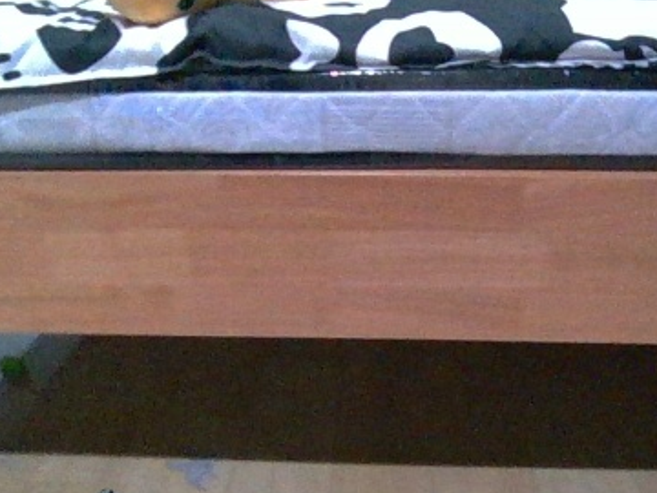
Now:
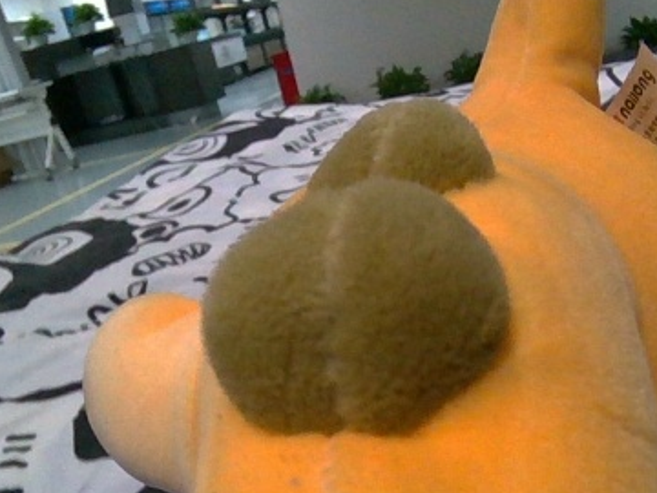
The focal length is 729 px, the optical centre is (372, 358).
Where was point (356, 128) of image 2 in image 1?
moved
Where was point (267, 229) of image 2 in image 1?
moved
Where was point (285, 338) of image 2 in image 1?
moved
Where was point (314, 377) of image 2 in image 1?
moved
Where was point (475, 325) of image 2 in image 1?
moved
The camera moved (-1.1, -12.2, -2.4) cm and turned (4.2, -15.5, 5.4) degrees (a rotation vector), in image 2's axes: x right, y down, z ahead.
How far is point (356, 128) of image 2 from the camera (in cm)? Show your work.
Same point in image 1: it moved, so can't triangulate
Depth ≈ 8.3 cm
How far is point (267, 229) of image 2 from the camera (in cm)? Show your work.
Same point in image 1: it moved, so can't triangulate
Depth ≈ 6.4 cm
